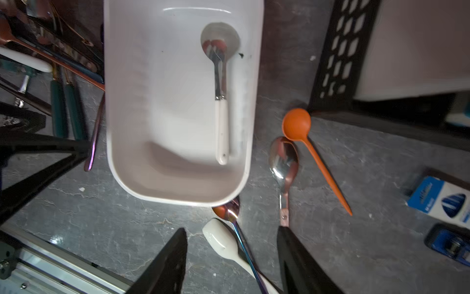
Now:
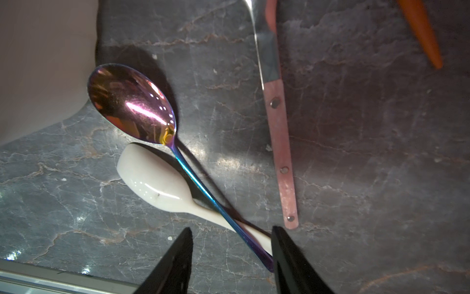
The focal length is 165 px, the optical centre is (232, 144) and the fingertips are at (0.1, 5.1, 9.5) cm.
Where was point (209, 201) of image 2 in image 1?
[244, 256]
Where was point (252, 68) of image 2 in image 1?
[276, 199]
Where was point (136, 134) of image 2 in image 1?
[219, 215]
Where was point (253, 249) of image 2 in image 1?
[262, 291]
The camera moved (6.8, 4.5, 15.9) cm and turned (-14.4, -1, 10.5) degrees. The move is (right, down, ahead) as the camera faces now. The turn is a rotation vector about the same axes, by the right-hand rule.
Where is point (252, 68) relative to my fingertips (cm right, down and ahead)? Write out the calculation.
In image 1: (276, 199)
Lens distortion: small, but non-square pixels can throw off triangulation
Estimated depth ≈ 10.6 cm
Right of the camera ≈ 1.3 cm
Down from the camera ≈ -4.6 cm
From the fingertips = (right, down, depth) - fingertips = (1.3, -4.6, 10.6) - (0.1, 5.1, 9.5) = (1.2, -9.7, 1.1) cm
Between the fingers? no
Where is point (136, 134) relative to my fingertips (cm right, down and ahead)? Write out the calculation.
In image 1: (219, 215)
Lens distortion: small
With the camera's turn undone = (219, 215) rotated by (14.4, 1, -10.5) degrees = (231, 171)
Disparity in x = 231 - 136 = 95 px
Pixels from centre = 231 - 232 = -1 px
Depth = (focal length * move right - pixels from centre * move ahead) / disparity = (165 * 6.8 - (-1) * 15.9) / 95 = (1122 - (-15.9)) / 95 = 1137.9 / 95 = 12.0 cm
Right of the camera = (x - centre x) * depth / focal length = (136 - 232) * 12.0 / 165 = -7.0 cm
Down from the camera = (y - centre y) * depth / focal length = (134 - 144) * 12.0 / 165 = -0.7 cm
From the fingertips = (right, down, depth) - fingertips = (-7.0, -0.7, 12.0) - (0.1, 5.1, 9.5) = (-7.1, -5.8, 2.5) cm
Between the fingers? no
